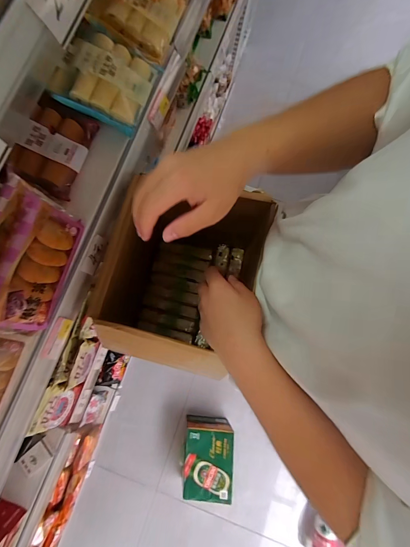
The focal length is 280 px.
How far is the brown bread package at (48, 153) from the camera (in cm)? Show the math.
Endpoints: (73, 109), (32, 185)
Physical size: about 14.6 cm
Size in pixels = sqrt((73 - 32)^2 + (185 - 109)^2) = 86 px
Depth = focal length * physical size / size in pixels = 280 * 14.6 / 86 = 47.5 cm
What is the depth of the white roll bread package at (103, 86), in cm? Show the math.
Endpoints: (62, 58), (147, 99)
Physical size: about 16.7 cm
Size in pixels = sqrt((147 - 62)^2 + (99 - 58)^2) = 94 px
Depth = focal length * physical size / size in pixels = 280 * 16.7 / 94 = 49.7 cm
